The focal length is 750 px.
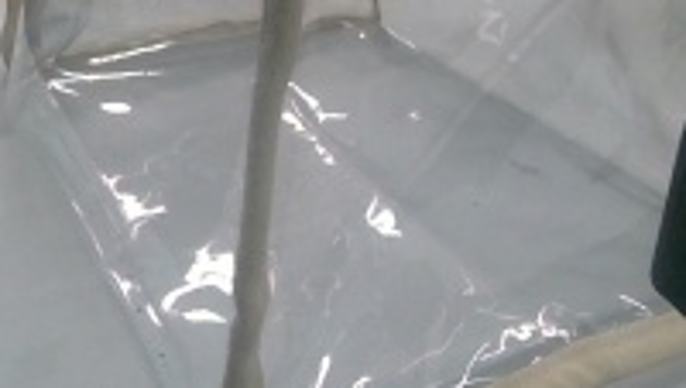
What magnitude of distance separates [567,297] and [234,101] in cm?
15.2

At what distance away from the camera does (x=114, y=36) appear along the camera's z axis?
1.159 ft

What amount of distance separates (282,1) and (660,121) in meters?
0.286

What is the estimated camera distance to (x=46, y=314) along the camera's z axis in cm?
20.1

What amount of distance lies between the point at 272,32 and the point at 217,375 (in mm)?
113

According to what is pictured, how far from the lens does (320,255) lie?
0.241 meters

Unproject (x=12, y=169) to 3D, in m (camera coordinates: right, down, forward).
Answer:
(-0.120, -0.008, 0.256)

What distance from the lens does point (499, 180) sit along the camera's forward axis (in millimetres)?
294

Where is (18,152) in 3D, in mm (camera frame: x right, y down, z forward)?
(-122, -15, 265)

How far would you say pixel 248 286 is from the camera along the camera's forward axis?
129mm

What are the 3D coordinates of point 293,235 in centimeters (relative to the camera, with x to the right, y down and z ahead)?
(-1.7, 1.3, 24.8)

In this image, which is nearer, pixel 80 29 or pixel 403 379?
pixel 403 379

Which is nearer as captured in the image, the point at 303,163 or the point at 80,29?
the point at 303,163

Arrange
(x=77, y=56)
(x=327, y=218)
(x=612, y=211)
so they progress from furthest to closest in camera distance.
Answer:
(x=77, y=56) → (x=612, y=211) → (x=327, y=218)

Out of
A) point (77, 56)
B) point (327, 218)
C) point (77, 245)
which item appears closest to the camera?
point (77, 245)

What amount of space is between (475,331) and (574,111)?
0.164 m

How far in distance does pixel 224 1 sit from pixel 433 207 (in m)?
0.179

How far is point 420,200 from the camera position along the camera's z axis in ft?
0.901

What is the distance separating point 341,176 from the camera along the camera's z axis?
28.0cm

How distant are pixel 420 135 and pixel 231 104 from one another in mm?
79

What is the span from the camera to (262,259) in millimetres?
127

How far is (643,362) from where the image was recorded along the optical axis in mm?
211

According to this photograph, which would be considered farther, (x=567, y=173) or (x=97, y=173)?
(x=567, y=173)
